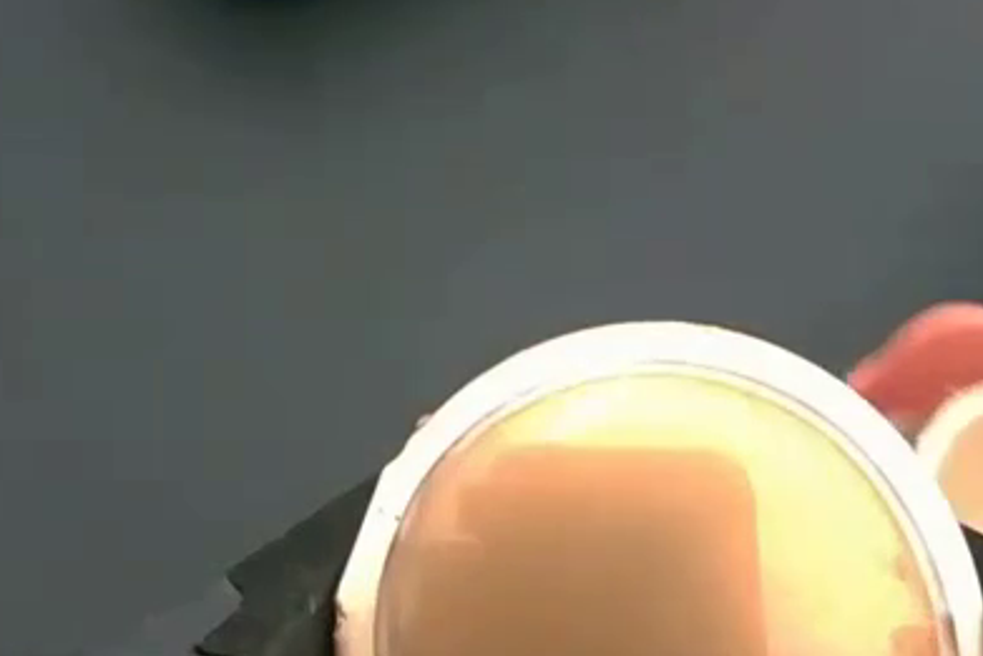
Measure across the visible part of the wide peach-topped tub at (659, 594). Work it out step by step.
Physical size ≈ 5.6 cm
Edge pixels: (345, 571), (974, 571)
Size in pixels = 974 − 345 = 629 px
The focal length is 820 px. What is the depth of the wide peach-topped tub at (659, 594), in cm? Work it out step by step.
Distance from the camera = focal length × physical size ÷ size in pixels = 820 × 5.6 ÷ 629 = 7.3 cm
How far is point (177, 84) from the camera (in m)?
0.324
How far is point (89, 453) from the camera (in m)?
0.287
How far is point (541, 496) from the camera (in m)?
0.075
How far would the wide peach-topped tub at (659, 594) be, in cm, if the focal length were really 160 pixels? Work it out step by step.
Distance from the camera = focal length × physical size ÷ size in pixels = 160 × 5.6 ÷ 629 = 1.4 cm
